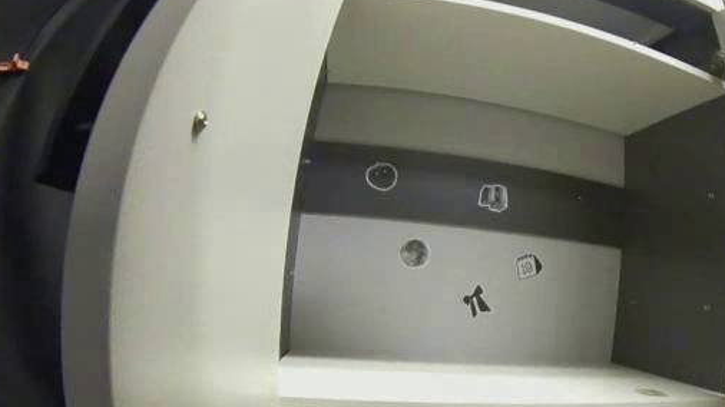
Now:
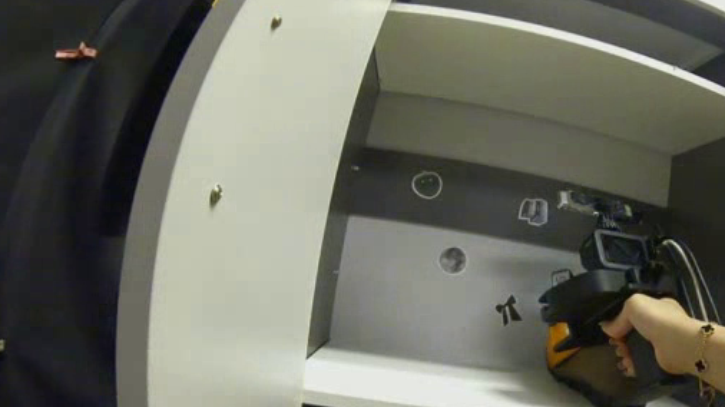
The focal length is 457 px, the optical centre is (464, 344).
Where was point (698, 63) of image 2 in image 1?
[652, 40]
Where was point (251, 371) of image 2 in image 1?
[223, 371]
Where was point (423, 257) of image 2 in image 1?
[383, 252]
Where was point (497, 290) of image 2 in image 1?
[463, 280]
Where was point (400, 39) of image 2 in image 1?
[355, 24]
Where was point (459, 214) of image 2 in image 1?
[417, 205]
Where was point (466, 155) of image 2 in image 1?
[419, 144]
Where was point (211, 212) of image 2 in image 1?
[192, 144]
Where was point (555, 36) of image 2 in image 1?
[515, 14]
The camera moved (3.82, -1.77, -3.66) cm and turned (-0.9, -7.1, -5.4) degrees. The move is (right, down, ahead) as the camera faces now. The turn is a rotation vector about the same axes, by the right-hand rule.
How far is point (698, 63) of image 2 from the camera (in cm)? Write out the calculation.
Match in image 1: (652, 40)
Lens distortion: too large to triangulate
Estimated depth ≈ 56.4 cm
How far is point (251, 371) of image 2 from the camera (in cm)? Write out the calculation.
Match in image 1: (223, 371)
Lens distortion: too large to triangulate
Estimated depth ≈ 25.4 cm
